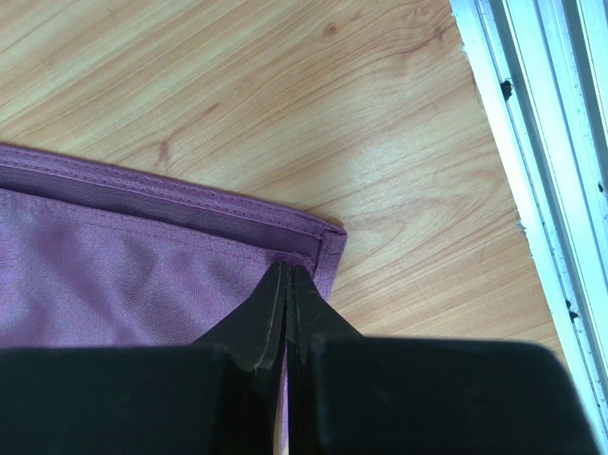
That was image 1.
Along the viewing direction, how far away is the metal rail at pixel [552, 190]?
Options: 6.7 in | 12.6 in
6.7 in
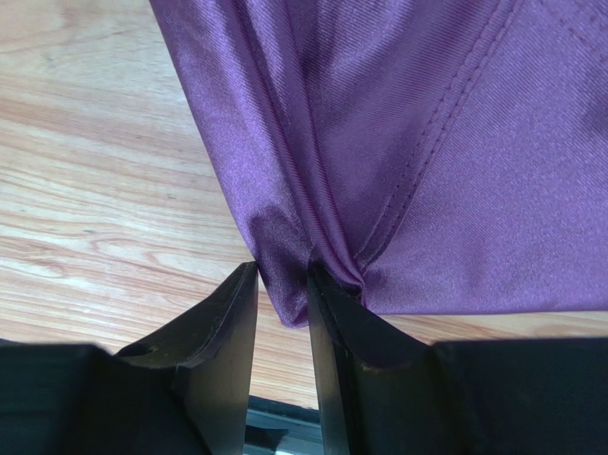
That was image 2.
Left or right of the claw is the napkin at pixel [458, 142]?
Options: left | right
right
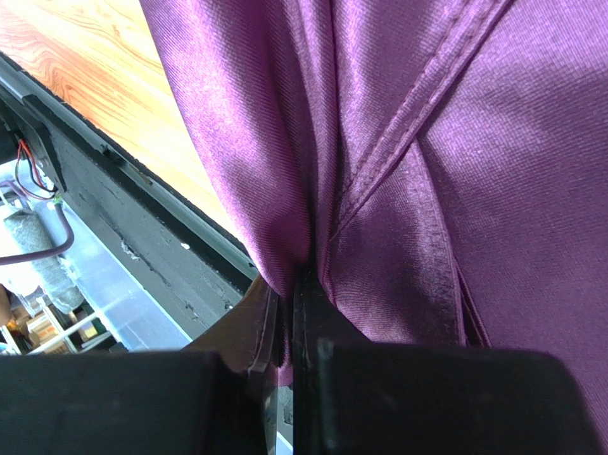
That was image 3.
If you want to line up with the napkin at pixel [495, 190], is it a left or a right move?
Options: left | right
right
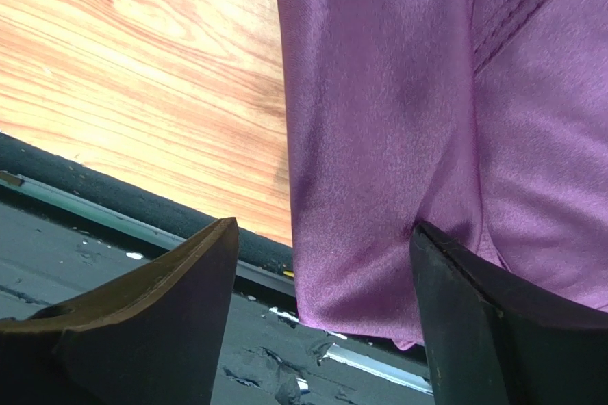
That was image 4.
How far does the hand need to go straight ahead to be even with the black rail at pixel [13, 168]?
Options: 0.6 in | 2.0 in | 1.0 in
2.0 in
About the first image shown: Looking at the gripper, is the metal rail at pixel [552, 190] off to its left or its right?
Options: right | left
right
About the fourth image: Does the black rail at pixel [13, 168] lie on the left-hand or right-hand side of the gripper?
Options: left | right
left
